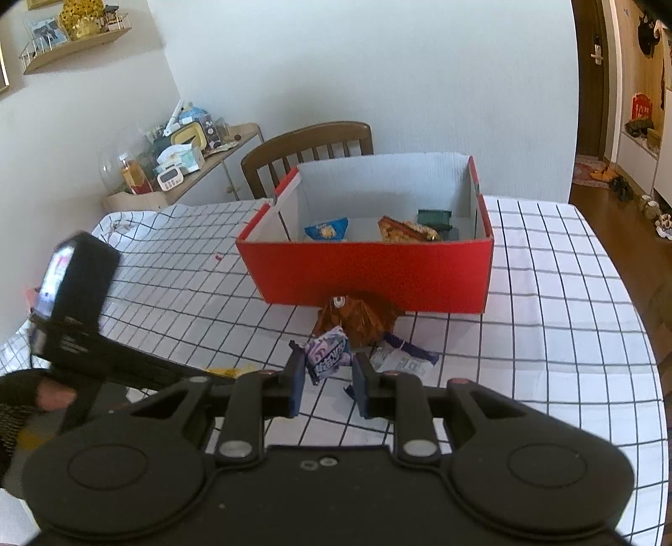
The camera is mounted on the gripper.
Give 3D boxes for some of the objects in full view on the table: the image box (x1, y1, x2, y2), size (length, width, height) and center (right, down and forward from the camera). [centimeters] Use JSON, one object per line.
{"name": "brown snack bag", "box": [312, 293, 404, 348], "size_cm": [8.1, 5.6, 5.1], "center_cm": [2.5, 5.3, 33.3]}

